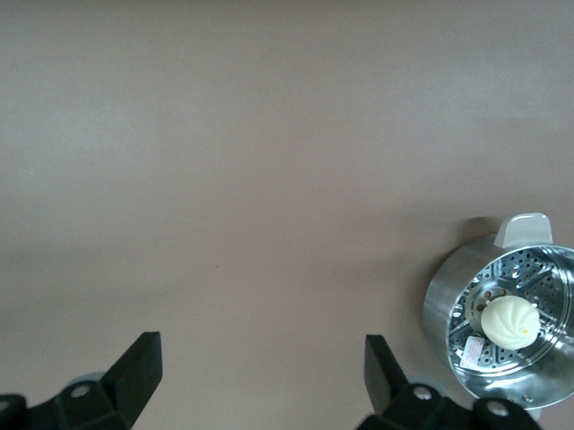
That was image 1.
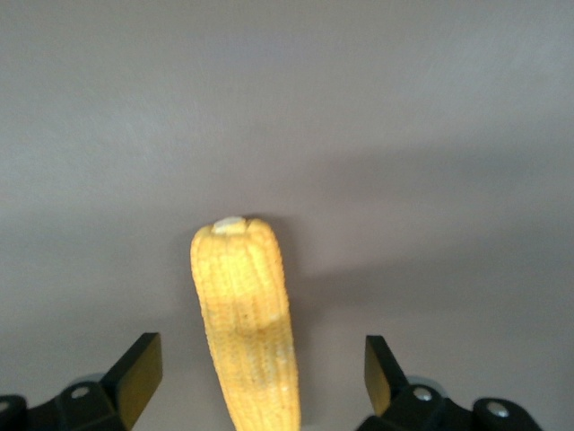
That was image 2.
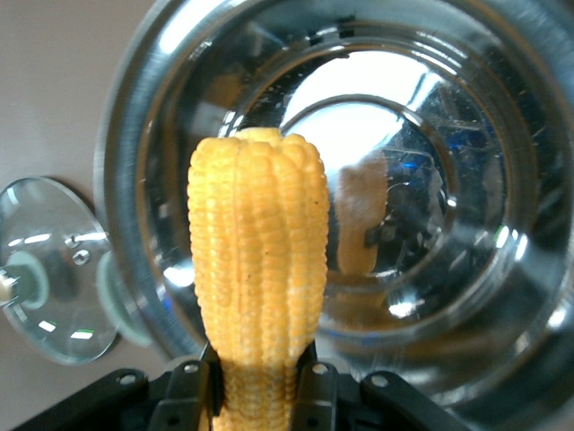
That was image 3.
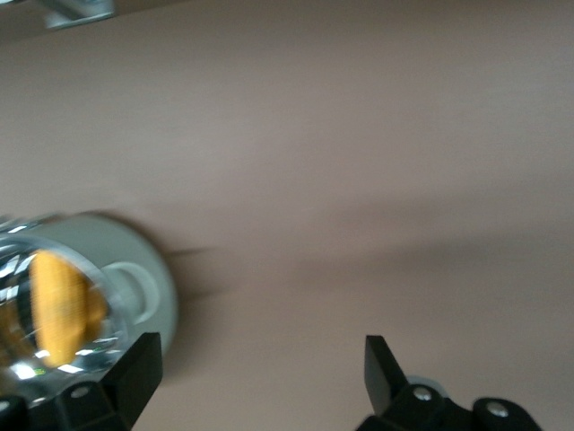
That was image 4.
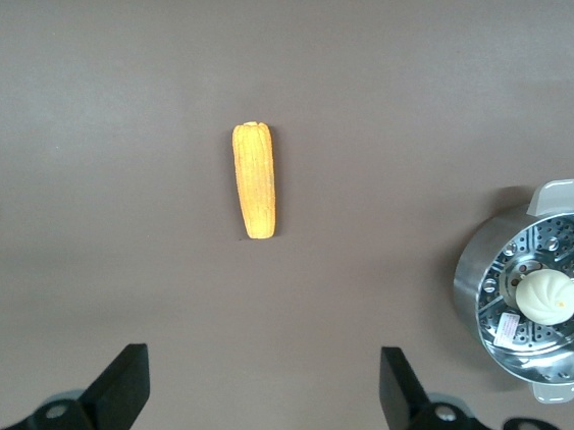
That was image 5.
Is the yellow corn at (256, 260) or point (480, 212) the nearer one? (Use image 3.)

That's the yellow corn at (256, 260).

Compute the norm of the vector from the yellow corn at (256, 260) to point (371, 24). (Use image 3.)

I get 0.188m.

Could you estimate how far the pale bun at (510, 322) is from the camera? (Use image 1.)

Approximately 0.498m.

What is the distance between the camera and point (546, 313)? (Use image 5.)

Somewhere near 0.535m.

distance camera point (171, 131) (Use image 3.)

I'd say 0.236m.

